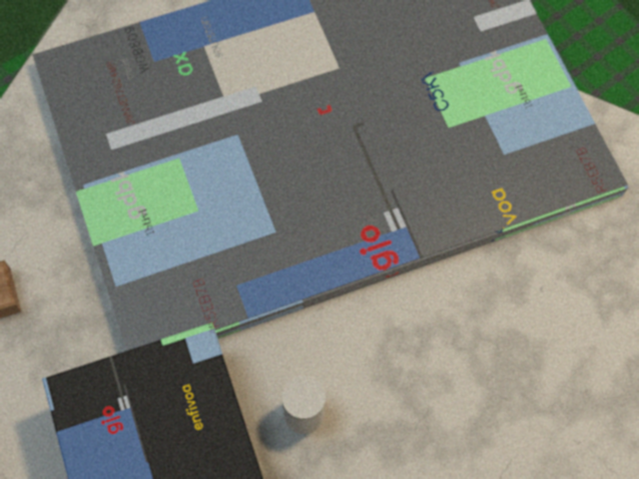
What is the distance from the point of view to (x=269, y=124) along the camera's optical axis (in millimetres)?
494

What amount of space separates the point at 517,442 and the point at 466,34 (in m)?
0.20

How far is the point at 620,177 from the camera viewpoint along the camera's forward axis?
0.48 meters

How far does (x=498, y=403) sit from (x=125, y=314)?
0.17 meters

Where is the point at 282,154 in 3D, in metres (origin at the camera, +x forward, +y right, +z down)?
(0.488, -0.017, -0.039)

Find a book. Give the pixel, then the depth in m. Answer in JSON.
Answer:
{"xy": [312, 150], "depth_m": 0.489}

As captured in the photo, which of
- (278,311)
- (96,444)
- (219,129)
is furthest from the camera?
(219,129)

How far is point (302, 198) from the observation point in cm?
48.0

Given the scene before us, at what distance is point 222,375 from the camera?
1.370ft

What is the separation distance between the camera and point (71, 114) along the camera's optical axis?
0.49 m

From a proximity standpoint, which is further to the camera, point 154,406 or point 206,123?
point 206,123

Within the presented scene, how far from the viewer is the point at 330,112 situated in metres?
0.50

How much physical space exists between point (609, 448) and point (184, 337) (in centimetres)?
18.5

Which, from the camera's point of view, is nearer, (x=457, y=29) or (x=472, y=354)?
(x=472, y=354)

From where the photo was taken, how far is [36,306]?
47.0 centimetres

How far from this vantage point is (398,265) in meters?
0.47

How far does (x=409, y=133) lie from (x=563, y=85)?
0.08 m

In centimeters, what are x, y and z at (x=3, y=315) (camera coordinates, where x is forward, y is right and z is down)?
(46.4, -13.8, 3.3)
